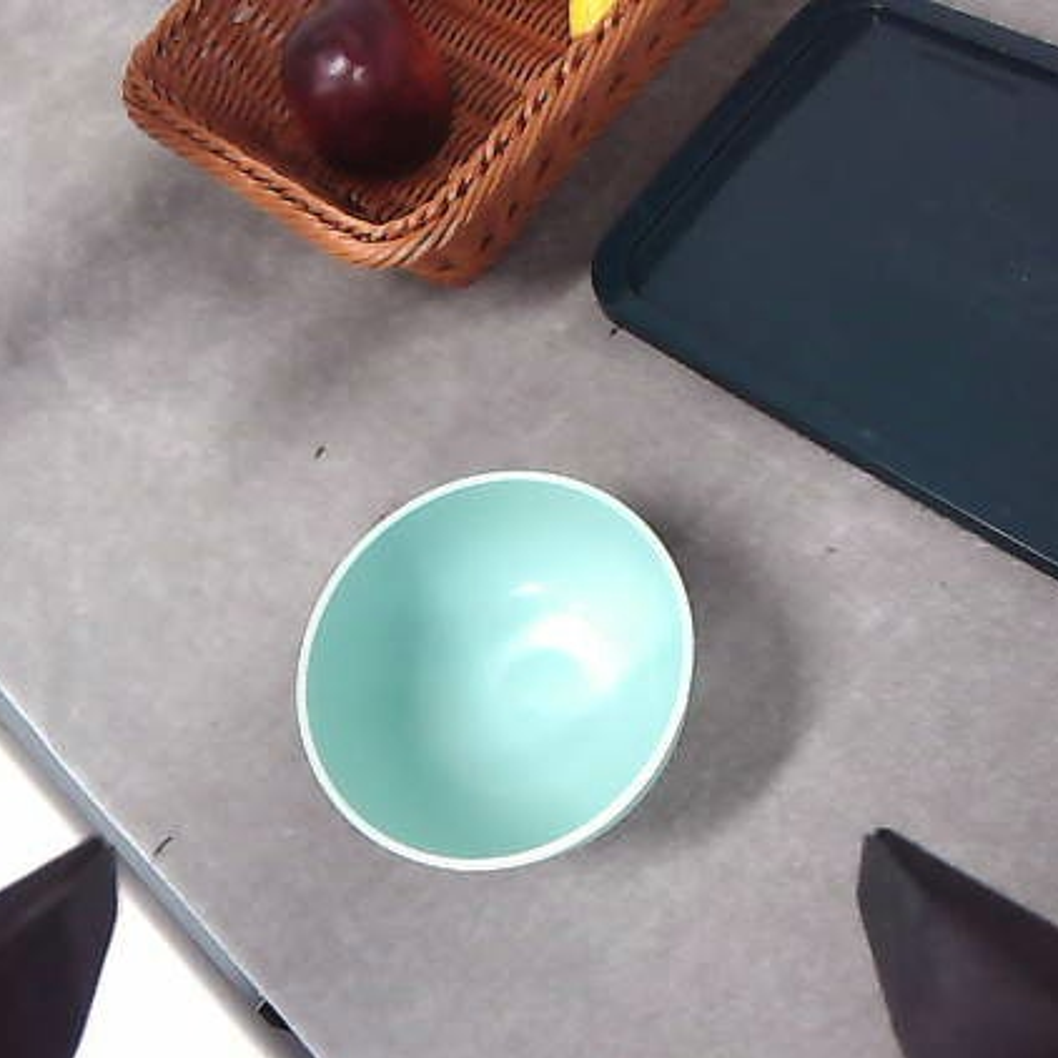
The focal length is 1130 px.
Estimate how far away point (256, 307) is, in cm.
48.3
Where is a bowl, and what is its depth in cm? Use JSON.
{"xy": [500, 668], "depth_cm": 37.7}
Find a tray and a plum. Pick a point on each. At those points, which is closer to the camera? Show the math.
Tray: at (971, 299), depth ≈ 37.2 cm
Plum: at (367, 78), depth ≈ 43.5 cm
Depths: 37.2 < 43.5
Closer to the camera: tray
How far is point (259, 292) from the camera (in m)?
0.486
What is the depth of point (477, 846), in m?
0.327
